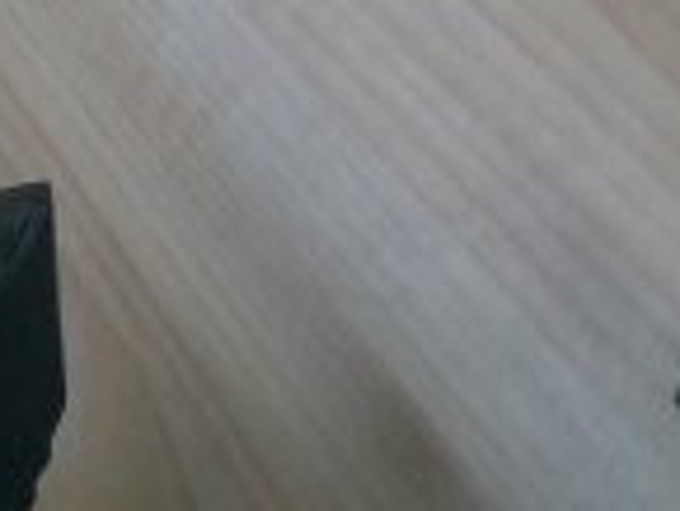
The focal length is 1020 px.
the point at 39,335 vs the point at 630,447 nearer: point at 39,335
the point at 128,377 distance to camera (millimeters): 127
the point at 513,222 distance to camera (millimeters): 145
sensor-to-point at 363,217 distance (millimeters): 140
